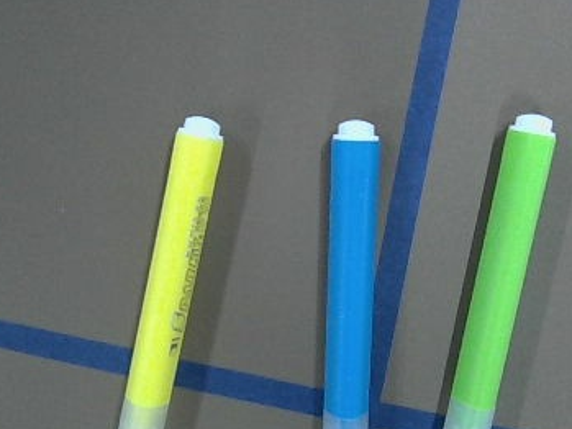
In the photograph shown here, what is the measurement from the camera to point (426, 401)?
0.264 m

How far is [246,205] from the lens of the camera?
0.856 feet

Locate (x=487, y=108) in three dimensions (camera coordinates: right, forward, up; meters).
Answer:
(0.068, 0.251, 0.036)

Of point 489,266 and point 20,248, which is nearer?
point 489,266

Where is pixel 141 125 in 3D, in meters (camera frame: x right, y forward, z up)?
(-0.049, 0.261, 0.031)

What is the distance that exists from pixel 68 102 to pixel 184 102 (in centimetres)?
4.0

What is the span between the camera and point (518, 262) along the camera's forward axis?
0.798 feet

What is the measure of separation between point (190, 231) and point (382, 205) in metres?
0.065

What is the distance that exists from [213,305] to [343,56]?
3.81 inches

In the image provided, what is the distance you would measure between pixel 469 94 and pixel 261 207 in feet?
0.263

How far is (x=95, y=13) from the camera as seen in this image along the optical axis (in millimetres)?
258

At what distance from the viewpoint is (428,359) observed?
0.861 feet

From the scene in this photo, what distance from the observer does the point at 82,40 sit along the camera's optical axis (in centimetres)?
25.9

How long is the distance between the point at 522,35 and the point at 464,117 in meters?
0.033

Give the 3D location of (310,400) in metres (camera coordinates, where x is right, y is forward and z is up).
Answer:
(0.009, 0.267, -0.065)

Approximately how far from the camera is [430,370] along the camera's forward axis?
263 millimetres

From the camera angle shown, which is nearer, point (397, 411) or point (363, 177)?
point (363, 177)

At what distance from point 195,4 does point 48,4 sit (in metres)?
0.050

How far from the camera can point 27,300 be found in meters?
0.271

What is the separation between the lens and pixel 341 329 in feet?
0.819
